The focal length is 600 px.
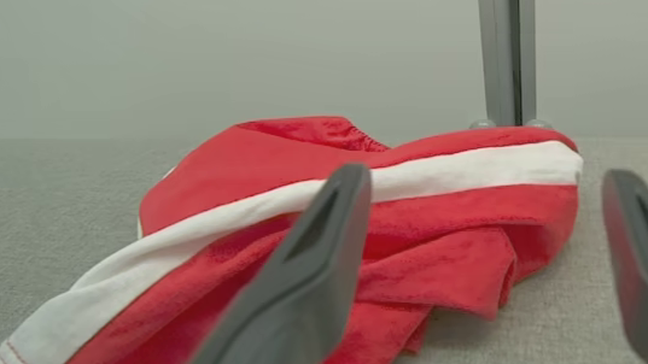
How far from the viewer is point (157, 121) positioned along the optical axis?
933 mm

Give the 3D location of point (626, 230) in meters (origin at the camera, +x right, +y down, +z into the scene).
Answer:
(0.045, 0.008, 0.082)

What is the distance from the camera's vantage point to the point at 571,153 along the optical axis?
0.879 feet

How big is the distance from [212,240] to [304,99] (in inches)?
23.44

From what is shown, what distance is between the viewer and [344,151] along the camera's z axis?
13.91 inches

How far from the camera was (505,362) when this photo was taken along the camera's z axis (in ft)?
0.766

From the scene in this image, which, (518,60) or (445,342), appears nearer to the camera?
(445,342)

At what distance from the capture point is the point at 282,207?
0.779 ft

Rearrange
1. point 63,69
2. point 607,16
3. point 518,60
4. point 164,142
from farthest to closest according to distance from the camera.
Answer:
1. point 63,69
2. point 518,60
3. point 607,16
4. point 164,142

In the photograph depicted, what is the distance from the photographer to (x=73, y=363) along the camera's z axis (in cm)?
23.0

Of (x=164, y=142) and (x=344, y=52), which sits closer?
(x=164, y=142)

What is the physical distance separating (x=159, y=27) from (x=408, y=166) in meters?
0.673

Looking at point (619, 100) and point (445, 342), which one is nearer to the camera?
point (445, 342)

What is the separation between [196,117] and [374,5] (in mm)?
324

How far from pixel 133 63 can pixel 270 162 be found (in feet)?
2.000

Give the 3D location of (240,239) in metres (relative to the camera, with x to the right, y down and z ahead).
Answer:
(-0.030, 0.021, 0.240)

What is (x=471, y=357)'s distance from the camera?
240mm

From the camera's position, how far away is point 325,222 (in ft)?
0.317

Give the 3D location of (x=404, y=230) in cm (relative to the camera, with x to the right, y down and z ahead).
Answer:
(3.2, 2.0, 24.2)

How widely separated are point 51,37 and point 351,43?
0.438m

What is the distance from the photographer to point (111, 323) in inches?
9.02

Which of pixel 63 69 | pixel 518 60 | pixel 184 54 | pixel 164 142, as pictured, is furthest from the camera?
pixel 63 69

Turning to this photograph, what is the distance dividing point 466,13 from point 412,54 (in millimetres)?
88
